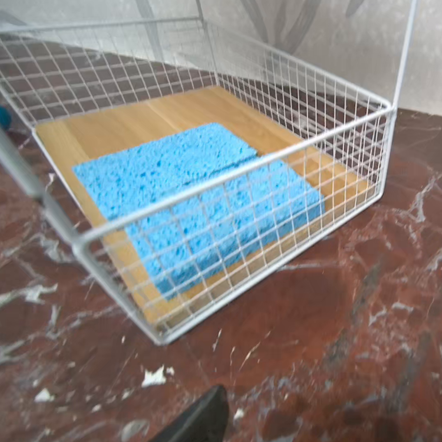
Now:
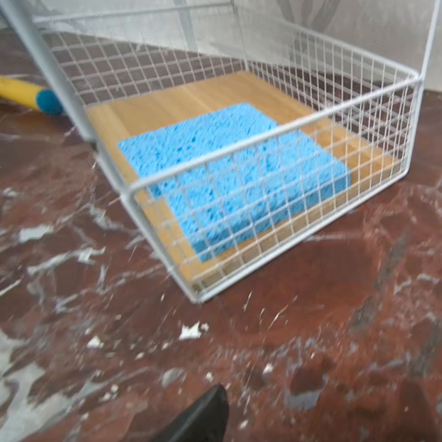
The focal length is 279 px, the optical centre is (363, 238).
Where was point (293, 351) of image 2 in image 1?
[266, 393]
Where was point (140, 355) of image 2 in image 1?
[97, 407]
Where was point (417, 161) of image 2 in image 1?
[392, 183]
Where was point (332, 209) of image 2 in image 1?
[306, 237]
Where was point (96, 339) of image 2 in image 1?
[45, 391]
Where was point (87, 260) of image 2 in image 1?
[36, 299]
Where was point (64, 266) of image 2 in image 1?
[8, 307]
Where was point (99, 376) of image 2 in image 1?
[48, 435]
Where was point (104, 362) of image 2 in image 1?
[55, 419]
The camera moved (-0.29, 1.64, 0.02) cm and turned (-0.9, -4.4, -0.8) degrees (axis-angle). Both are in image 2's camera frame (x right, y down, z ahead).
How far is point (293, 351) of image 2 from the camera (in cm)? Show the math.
Same point in image 1: (266, 393)
Lens distortion: small, but non-square pixels can throw off triangulation
Estimated depth ≈ 15.6 cm
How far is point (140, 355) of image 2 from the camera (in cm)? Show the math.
Same point in image 1: (97, 407)
Lens distortion: small, but non-square pixels can throw off triangulation
Estimated depth ≈ 15.1 cm
